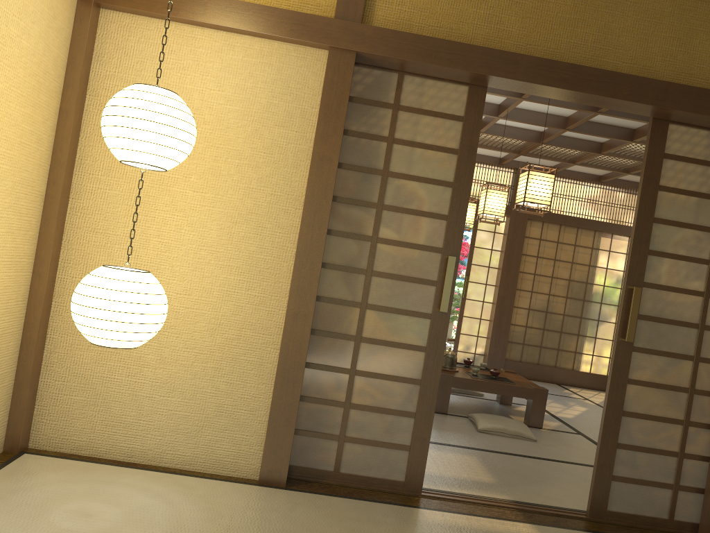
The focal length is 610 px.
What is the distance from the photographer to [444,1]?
126 inches

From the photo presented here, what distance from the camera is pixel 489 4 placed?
3.21 metres

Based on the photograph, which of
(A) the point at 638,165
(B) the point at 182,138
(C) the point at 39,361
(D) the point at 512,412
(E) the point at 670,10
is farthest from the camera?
(A) the point at 638,165

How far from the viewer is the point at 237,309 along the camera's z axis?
10.3 feet

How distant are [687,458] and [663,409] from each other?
30 centimetres

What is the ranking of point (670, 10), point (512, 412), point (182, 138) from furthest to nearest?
point (512, 412)
point (670, 10)
point (182, 138)

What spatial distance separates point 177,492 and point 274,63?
2.13 meters

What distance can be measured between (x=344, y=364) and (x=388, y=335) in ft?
0.92

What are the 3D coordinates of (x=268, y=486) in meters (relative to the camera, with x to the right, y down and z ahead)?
(-0.43, 1.09, 3.05)

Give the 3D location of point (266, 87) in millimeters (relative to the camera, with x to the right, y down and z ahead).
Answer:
(-451, -911, 3138)

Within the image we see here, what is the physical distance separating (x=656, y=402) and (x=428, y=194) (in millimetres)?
1712

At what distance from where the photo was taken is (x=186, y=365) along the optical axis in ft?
10.2

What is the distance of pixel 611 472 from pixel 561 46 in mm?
2318

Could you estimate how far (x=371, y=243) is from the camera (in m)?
3.30

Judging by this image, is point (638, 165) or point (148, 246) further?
point (638, 165)

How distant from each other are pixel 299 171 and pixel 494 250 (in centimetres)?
606

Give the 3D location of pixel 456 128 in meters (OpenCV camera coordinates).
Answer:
(0.55, -0.75, 3.33)

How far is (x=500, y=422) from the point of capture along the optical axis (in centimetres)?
507

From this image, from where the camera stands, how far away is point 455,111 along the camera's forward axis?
333 centimetres

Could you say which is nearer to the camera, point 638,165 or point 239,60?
point 239,60

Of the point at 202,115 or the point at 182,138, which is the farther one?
the point at 202,115

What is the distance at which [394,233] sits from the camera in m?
3.31

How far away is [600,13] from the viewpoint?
3243mm
